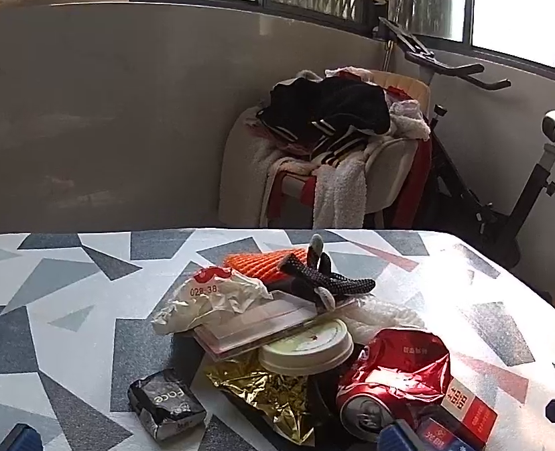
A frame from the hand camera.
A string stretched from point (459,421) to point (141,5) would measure one thousand two hundred ninety millimetres.
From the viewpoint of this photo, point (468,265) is seven hundred millimetres away.
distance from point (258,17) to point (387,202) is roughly seven hundred ninety-nine millimetres
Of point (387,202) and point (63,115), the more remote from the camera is point (387,202).
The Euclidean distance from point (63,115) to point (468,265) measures one thousand one hundred two millimetres.
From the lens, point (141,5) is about one thousand one hundred millimetres away.
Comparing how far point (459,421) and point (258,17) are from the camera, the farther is point (258,17).
